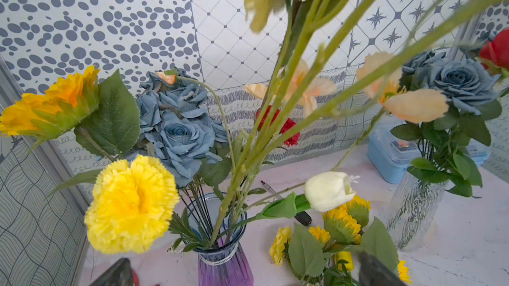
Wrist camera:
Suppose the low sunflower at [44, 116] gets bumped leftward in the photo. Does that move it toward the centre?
no

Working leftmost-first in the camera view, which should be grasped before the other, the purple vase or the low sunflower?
the low sunflower

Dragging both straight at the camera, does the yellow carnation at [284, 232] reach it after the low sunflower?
yes

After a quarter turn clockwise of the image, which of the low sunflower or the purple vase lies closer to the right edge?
the low sunflower

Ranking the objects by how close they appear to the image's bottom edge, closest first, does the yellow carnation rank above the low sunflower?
yes

